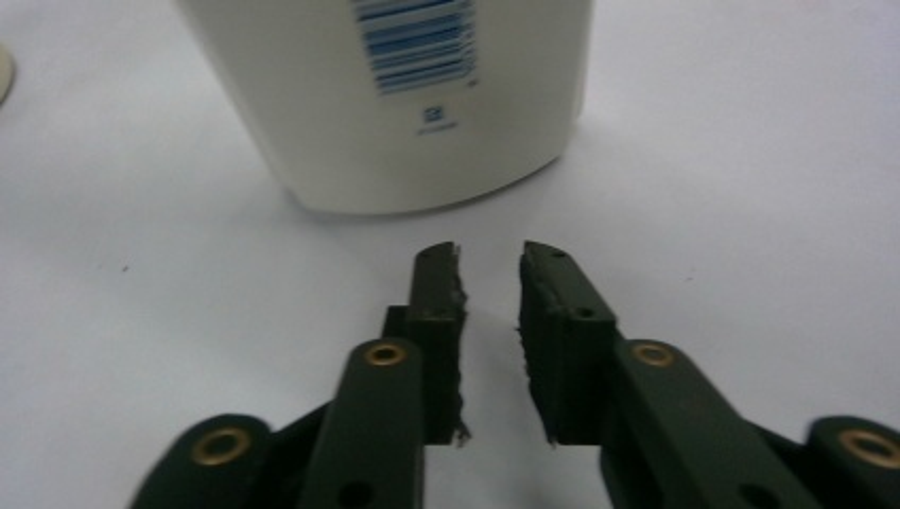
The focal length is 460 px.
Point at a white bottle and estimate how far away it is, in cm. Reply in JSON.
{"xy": [408, 98], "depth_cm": 10.7}
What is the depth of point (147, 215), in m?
0.16
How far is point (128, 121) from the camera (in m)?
0.18
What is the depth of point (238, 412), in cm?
12.5
